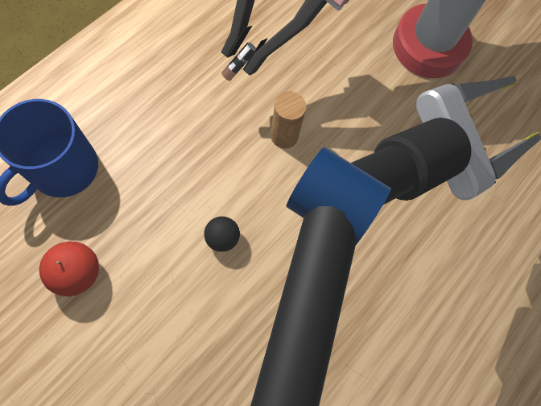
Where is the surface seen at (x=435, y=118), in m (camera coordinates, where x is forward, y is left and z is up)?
(0.425, -0.148, 0.076)

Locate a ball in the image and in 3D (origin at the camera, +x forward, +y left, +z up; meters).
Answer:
(221, 234), at (0.562, 0.056, -0.036)

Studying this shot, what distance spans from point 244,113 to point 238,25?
0.14m

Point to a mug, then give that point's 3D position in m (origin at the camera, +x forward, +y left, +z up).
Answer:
(39, 144), at (0.619, 0.290, 0.073)

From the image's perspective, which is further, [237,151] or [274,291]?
[237,151]

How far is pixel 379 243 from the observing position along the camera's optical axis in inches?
24.14

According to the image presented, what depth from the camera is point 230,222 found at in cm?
57.1

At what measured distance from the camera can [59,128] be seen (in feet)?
1.99

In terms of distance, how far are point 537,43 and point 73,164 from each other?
68.8 cm

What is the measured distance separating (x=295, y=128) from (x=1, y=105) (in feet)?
1.26

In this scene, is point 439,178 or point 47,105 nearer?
point 439,178

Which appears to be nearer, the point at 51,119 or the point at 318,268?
the point at 318,268

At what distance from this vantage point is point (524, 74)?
70.8cm

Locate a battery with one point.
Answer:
[238, 61]

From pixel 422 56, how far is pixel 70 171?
0.48m

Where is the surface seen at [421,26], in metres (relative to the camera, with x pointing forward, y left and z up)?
(0.655, -0.208, 0.243)

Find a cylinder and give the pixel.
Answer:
(287, 119)

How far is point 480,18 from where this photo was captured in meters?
0.74

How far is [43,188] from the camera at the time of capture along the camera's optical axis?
580 mm

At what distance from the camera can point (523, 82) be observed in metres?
0.70

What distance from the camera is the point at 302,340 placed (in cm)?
29.0
